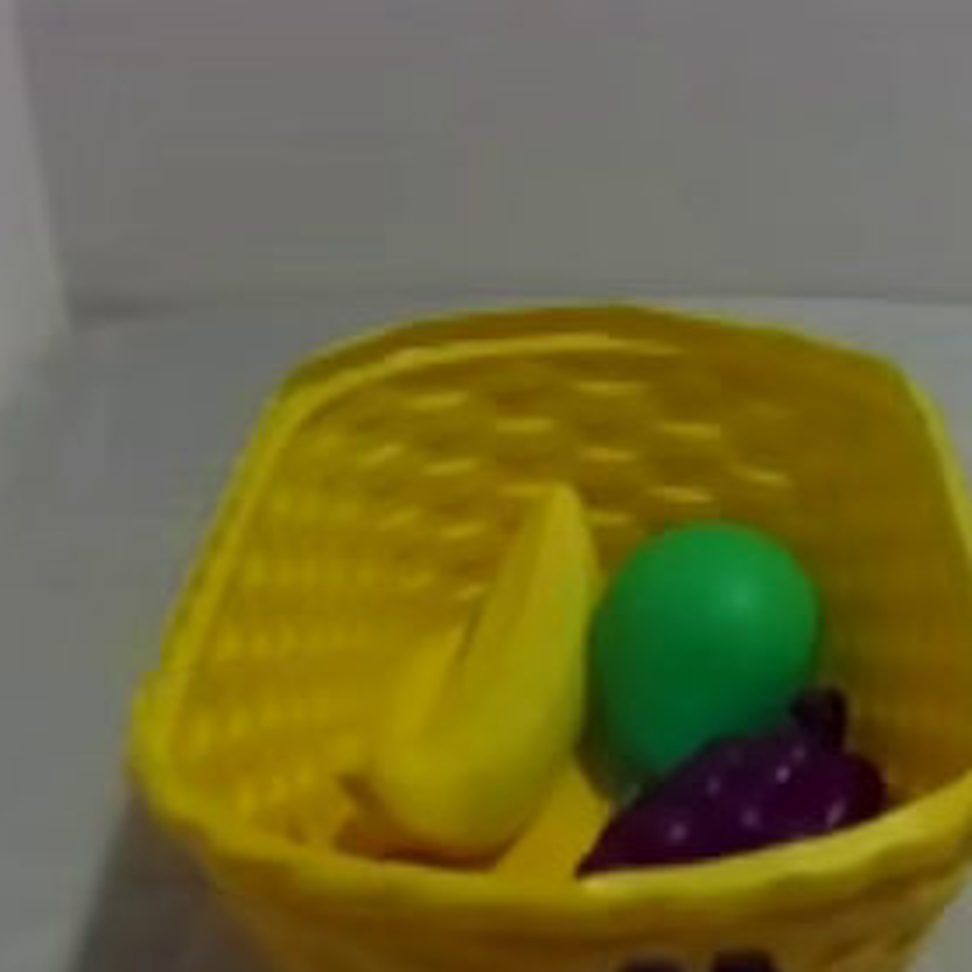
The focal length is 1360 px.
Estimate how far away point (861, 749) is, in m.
0.370
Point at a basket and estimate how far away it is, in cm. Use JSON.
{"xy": [701, 417], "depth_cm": 42.0}
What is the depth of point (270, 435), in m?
0.368
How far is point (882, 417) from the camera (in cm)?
37.9
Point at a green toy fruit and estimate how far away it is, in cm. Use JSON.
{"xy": [708, 603], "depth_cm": 36.8}
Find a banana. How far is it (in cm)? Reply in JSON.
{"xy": [473, 756], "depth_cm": 37.5}
